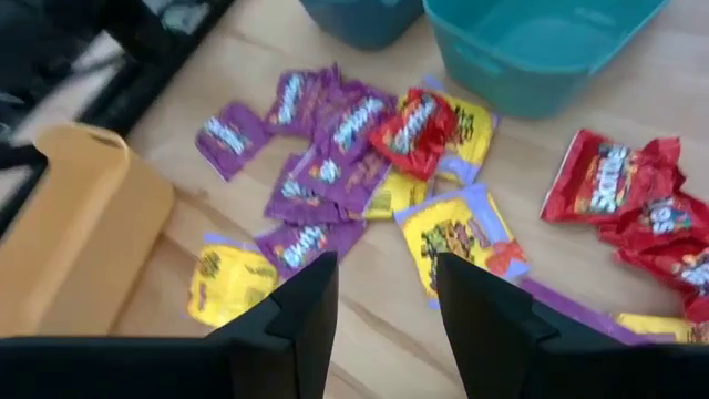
Operator: Do you know how wide the purple packet at 233,136 is? Answer in inches.
Robot: 2.7
Operator: Let me know the depth of the teal bin at 525,48. Answer in inches.
Robot: 12.9
Operator: Which sits in front relative to the camera, the red candy packet at 614,176 or the purple packet at 233,136?
Robot: red candy packet
